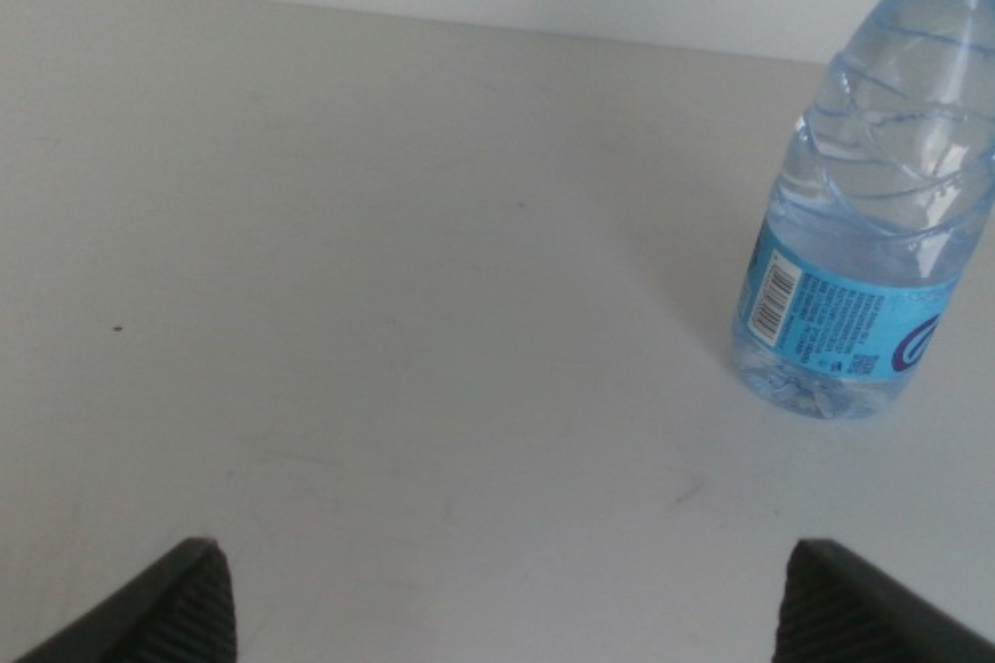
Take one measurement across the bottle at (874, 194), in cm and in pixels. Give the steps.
Physical span ≈ 6.1 cm
Opposite edges: (785, 161), (979, 234)
Apparent span = √((979 − 785)² + (234 − 161)²) = 207 px
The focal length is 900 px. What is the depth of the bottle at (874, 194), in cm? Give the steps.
Distance = focal length × physical span ÷ apparent span = 900 × 6.1 ÷ 207 = 26.5 cm
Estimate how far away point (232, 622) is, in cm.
11.6
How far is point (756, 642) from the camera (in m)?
0.247
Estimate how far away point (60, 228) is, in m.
0.374
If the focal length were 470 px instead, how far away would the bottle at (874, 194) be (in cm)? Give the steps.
Distance = focal length × physical span ÷ apparent span = 470 × 6.1 ÷ 207 = 13.9 cm
